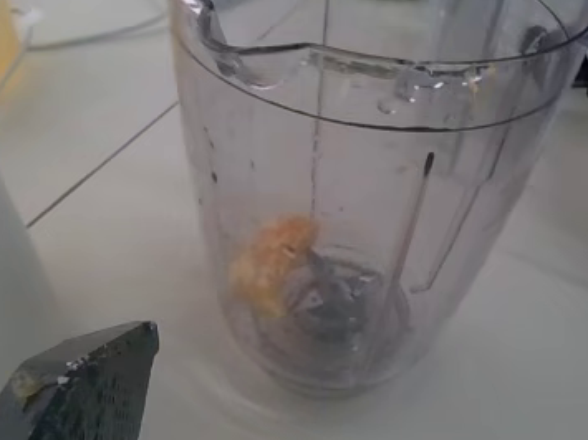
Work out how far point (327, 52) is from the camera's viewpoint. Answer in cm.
14.9

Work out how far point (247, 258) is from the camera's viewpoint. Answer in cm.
22.2

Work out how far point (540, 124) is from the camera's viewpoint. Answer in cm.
17.8

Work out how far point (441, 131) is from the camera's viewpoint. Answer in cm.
16.2

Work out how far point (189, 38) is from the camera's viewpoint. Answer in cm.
17.0

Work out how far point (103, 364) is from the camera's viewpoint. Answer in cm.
7.7

